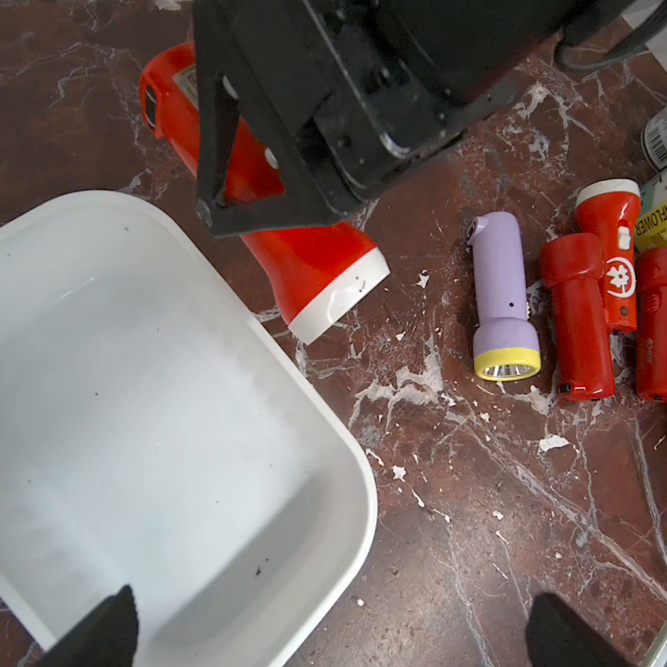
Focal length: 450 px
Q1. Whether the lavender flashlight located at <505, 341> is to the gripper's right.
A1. Yes

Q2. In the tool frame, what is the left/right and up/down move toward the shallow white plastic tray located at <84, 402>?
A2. The gripper should go 15.2 cm to the left and 5.8 cm down.

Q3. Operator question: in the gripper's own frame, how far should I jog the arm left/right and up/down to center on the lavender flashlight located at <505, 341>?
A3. To line the gripper up with the lavender flashlight located at <505, 341> in its own frame, it should move 12.3 cm to the right and 4.3 cm down.

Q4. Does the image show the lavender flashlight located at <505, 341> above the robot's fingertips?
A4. Yes.

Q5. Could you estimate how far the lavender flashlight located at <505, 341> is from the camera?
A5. 31.7 cm, roughly.

